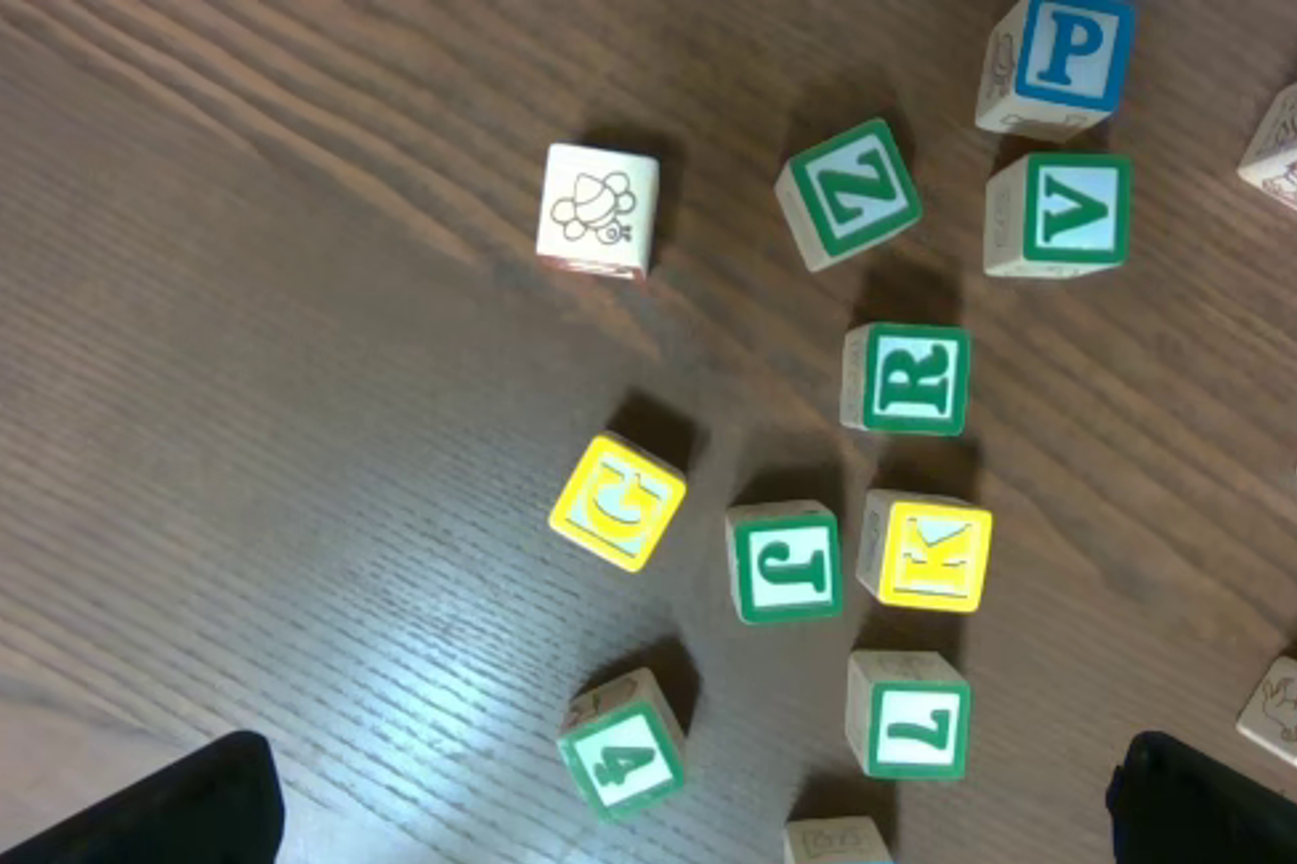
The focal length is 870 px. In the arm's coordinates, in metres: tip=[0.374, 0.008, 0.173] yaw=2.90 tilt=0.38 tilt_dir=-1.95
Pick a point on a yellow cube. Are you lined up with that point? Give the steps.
Yellow cube: at (620, 501)
Spot straight below the gripper: (655, 555)
Gap right in the image ≈ -0.011 m
Gap up in the image ≈ 0.016 m
Image right, in the arm's axes = (cos(yaw), sin(yaw)) = (cos(2.90), sin(2.90)) = (-0.971, 0.239)
Image up, in the arm's axes = (-sin(yaw), cos(yaw)) = (-0.239, -0.971)
Move = gap right × image right + gap up × image up = -0.011 × (-0.971, 0.239) + 0.016 × (-0.239, -0.971) = (0.007, -0.018) m
Goal = tip + move = (0.374, 0.008) + (0.007, -0.018) = (0.381, -0.010) m
Length of the move = √(0.007² + (-0.018)²) = 0.019 m
Lined up (within 0.02 m)? 0.019 < 0.02, so yes
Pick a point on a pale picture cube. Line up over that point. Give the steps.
Pale picture cube: at (596, 184)
Spot straight below the gripper: (655, 555)
Gap right in the image ≈ -0.018 m
Gap up in the image ≈ 0.103 m
Image right, in the arm's axes = (cos(yaw), sin(yaw)) = (cos(2.90), sin(2.90)) = (-0.971, 0.239)
Image up, in the arm's axes = (-sin(yaw), cos(yaw)) = (-0.239, -0.971)
Move = gap right × image right + gap up × image up = -0.018 × (-0.971, 0.239) + 0.103 × (-0.239, -0.971) = (-0.007, -0.104) m
Goal = tip + move = (0.374, 0.008) + (-0.007, -0.104) = (0.367, -0.096) m
Length of the move = √((-0.007)² + (-0.104)²) = 0.104 m
Lined up before moving (within 0.02 m)? 0.104 ≥ 0.02, so no
